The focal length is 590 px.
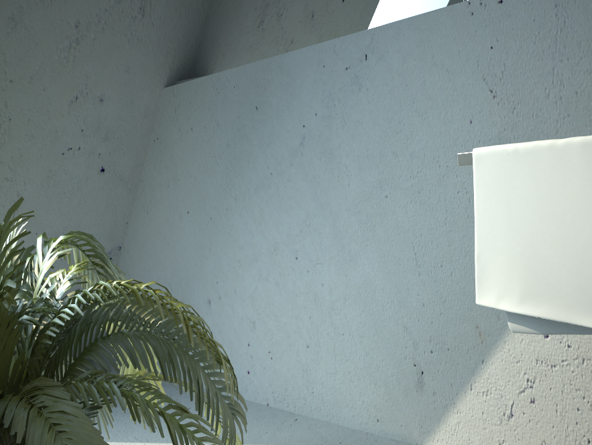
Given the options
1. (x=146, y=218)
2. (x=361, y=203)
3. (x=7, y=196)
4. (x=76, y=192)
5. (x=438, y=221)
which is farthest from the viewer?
(x=146, y=218)

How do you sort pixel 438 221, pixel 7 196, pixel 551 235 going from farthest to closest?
pixel 7 196 > pixel 438 221 > pixel 551 235

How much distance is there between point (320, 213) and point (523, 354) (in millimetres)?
719

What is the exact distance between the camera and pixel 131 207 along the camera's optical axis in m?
2.57

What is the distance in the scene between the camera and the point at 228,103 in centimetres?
207

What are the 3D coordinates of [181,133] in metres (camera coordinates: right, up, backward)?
(-0.44, 0.34, -2.27)

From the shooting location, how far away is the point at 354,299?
1857mm

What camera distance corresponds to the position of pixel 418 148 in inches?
63.9

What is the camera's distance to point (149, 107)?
2.30 metres

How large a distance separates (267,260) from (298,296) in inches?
6.8

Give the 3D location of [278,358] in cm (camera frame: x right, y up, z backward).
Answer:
(-6, -49, -213)

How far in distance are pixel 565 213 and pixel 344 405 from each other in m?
1.05

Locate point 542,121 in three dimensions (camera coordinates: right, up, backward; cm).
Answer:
(57, 23, -140)

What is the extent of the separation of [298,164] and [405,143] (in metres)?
0.40

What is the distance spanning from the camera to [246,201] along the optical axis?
210 cm

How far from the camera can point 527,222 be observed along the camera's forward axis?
1255 mm

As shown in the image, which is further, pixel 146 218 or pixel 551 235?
pixel 146 218

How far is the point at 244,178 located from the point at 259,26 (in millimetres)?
536

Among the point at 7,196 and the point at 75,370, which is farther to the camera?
the point at 7,196

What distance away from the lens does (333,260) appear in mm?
1885

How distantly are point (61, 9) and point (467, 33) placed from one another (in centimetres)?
121

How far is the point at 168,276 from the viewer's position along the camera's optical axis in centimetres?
249
